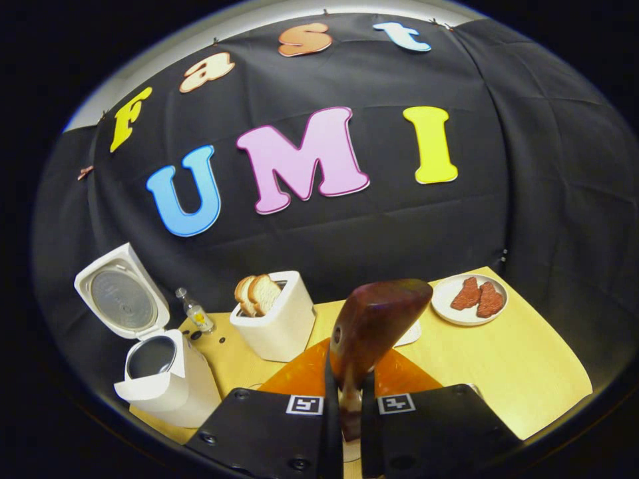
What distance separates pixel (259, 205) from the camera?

0.631 m

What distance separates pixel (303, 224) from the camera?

0.648 m

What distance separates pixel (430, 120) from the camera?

0.530 m

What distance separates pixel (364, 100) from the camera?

0.523 m

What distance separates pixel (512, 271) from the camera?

0.622 m

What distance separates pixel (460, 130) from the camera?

0.531 m

